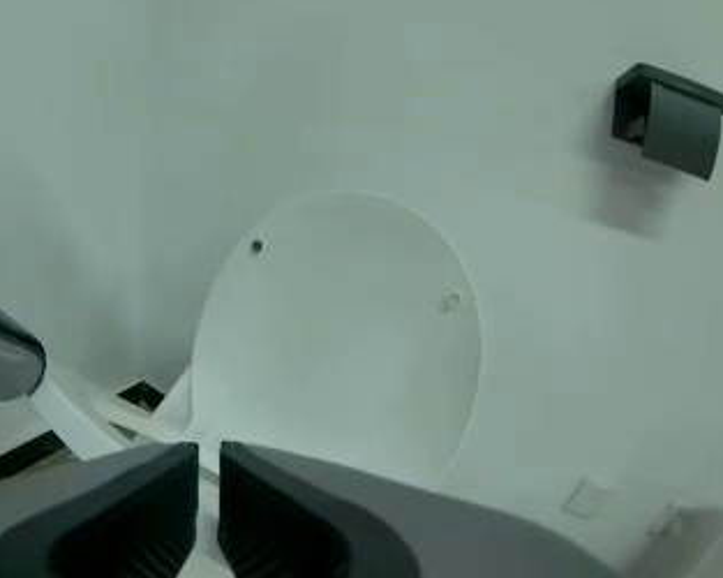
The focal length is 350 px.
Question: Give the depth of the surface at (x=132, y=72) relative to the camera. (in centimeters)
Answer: Estimated at 65.9 centimeters.

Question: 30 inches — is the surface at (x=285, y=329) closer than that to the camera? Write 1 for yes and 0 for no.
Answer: 1

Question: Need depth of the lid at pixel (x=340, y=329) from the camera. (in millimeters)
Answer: I'd estimate 449 millimeters.

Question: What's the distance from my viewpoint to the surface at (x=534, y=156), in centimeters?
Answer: Approximately 61.2 centimeters.

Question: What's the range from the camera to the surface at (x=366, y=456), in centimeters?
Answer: Somewhere near 44.2 centimeters.

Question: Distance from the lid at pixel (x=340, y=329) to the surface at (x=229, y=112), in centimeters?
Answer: My estimate is 59.3 centimeters.

